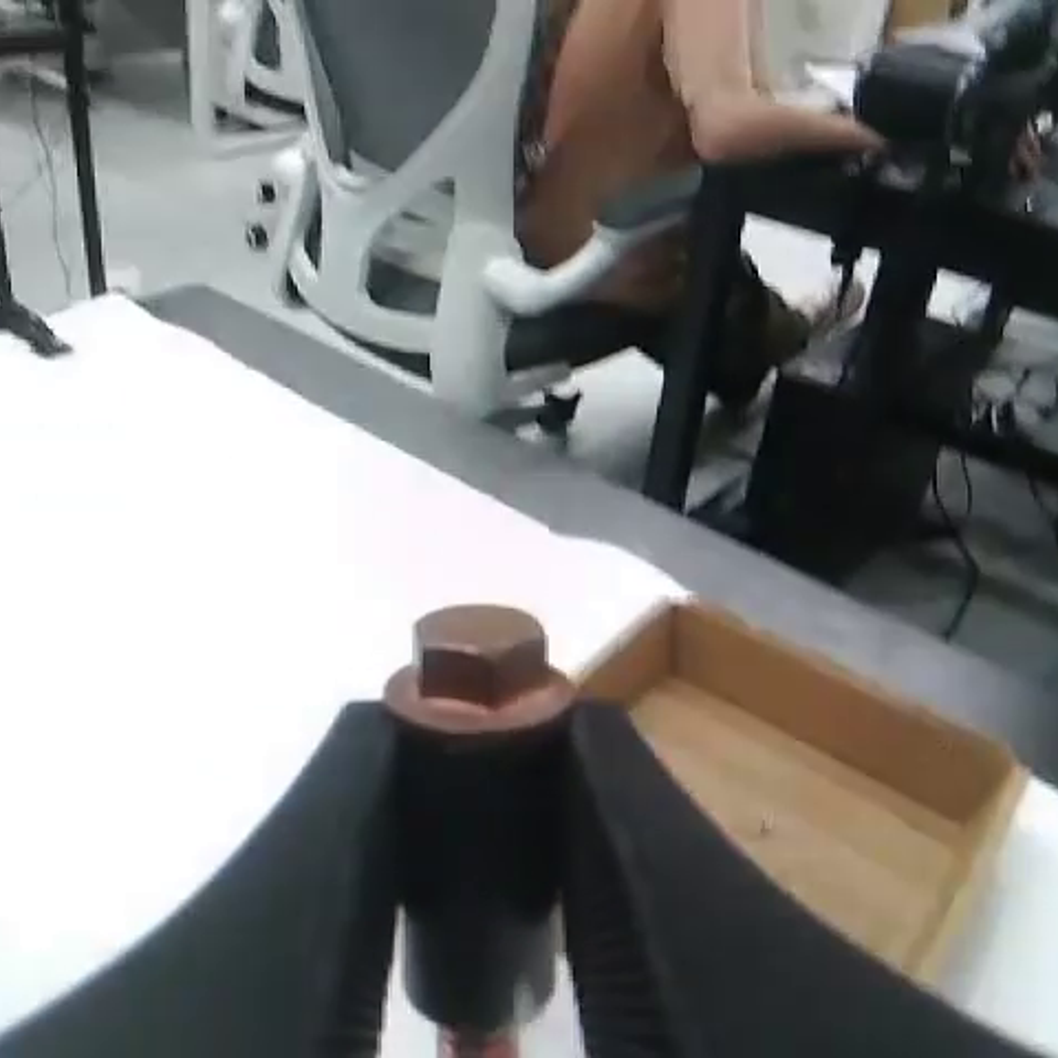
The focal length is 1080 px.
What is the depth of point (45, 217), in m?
2.749
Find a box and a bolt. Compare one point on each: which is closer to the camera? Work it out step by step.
Box: at (871, 805), depth ≈ 43.0 cm
Bolt: at (481, 655), depth ≈ 10.8 cm
Depths: 10.8 < 43.0
Answer: bolt
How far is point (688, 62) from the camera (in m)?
1.268
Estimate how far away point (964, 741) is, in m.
0.416
